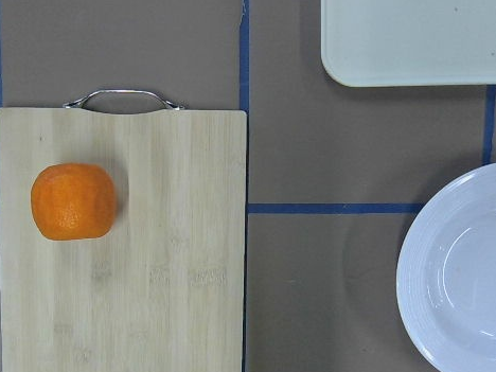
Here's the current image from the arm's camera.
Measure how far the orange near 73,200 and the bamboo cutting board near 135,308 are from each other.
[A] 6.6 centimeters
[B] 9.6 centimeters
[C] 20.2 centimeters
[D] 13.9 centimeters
[D]
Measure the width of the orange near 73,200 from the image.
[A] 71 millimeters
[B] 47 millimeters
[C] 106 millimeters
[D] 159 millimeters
[A]
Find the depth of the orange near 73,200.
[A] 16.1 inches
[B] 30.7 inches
[A]
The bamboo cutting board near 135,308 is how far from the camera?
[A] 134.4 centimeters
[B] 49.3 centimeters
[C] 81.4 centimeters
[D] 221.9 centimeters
[B]
